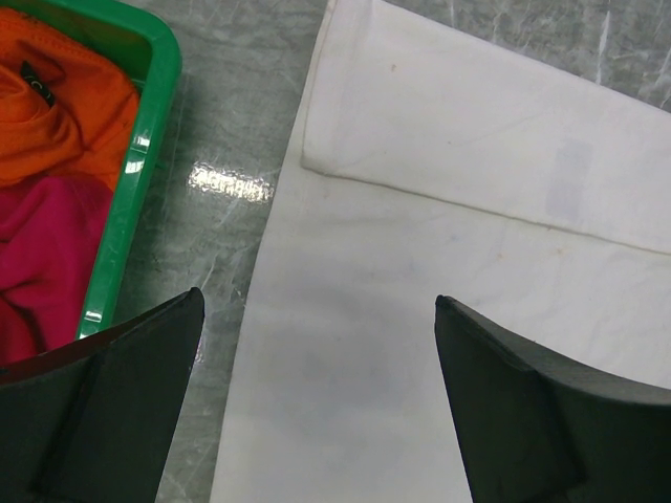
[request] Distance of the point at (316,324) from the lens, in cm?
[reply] The camera is 27.3 centimetres from the point at (316,324).
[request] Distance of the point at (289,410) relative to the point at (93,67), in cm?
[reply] Roughly 23.2 centimetres in a straight line.
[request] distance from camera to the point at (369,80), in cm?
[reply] Its depth is about 26.6 centimetres.
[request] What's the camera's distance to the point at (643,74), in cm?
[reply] It's roughly 31.7 centimetres from the lens.
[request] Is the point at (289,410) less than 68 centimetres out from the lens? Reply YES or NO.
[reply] YES
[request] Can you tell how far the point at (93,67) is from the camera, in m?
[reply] The point at (93,67) sits about 0.213 metres away.
